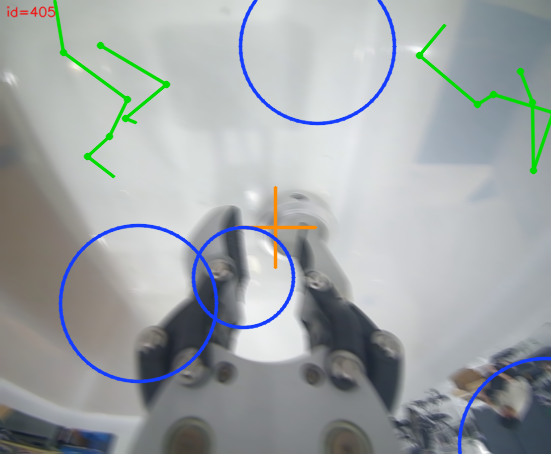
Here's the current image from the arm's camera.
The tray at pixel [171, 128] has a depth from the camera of ten centimetres.
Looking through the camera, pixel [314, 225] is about thirteen centimetres away.
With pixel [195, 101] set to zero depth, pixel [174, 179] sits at two centimetres.
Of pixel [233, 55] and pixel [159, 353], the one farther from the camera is pixel [233, 55].
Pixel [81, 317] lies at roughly thirteen centimetres from the camera.
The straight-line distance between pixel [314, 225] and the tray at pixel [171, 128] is ten centimetres.
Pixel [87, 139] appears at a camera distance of ten centimetres.
